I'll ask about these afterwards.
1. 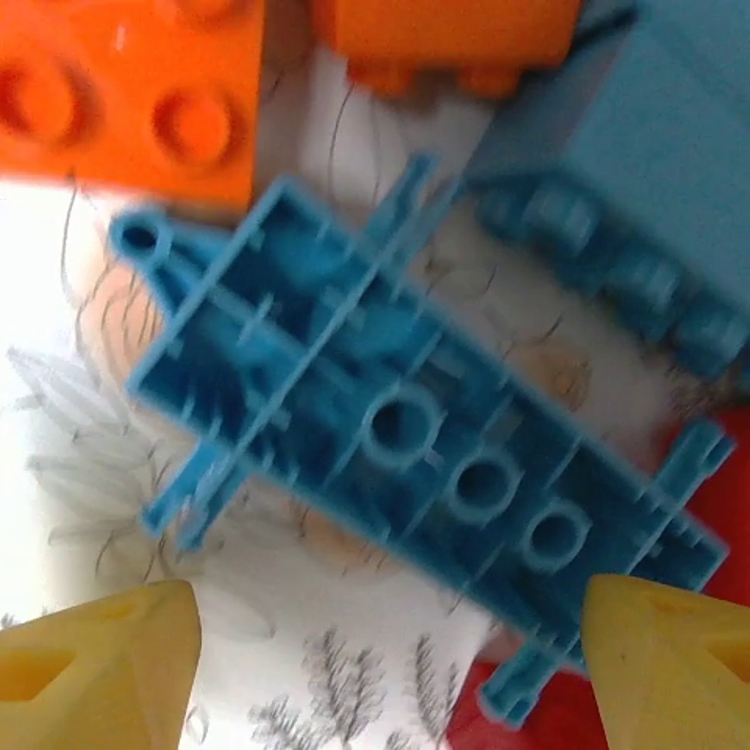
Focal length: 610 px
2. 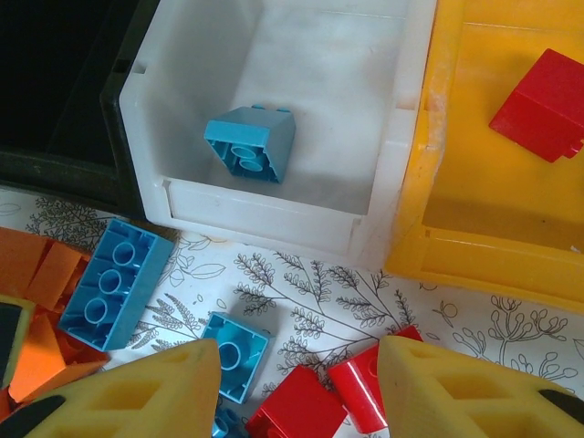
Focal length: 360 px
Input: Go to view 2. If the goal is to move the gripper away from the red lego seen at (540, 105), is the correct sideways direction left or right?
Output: left
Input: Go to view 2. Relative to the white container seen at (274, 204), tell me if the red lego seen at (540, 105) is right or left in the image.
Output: right
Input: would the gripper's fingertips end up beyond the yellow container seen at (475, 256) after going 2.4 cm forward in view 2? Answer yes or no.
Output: No
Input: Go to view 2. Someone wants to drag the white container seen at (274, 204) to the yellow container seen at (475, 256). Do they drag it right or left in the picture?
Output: right
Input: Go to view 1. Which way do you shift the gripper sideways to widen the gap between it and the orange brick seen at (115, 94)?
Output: right
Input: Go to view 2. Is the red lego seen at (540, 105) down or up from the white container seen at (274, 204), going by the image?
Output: up
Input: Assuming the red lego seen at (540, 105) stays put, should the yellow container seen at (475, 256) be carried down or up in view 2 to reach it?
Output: up
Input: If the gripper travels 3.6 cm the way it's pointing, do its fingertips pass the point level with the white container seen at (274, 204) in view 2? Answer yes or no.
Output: No
